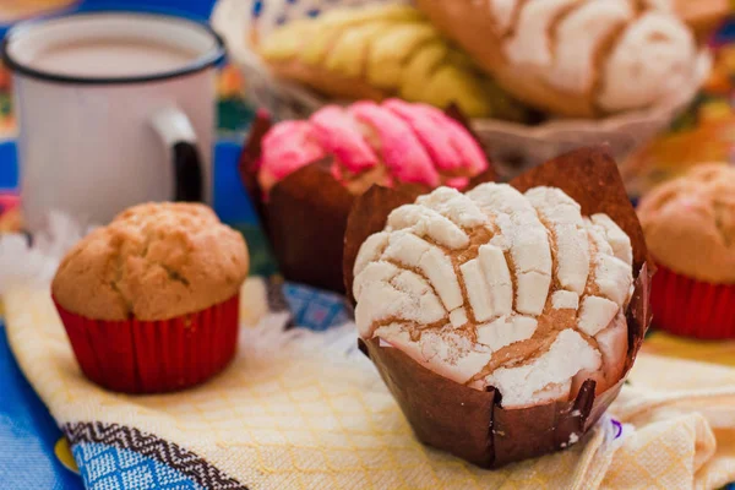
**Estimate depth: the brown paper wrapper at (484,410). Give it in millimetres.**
approximately 407 mm

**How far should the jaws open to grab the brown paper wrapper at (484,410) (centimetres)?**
approximately 9.8 cm

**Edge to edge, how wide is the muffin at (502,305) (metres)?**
approximately 0.089 m

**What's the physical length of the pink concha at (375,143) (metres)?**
approximately 0.088 m

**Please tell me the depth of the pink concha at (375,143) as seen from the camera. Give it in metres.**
approximately 0.527 m

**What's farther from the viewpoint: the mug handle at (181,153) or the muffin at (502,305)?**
the mug handle

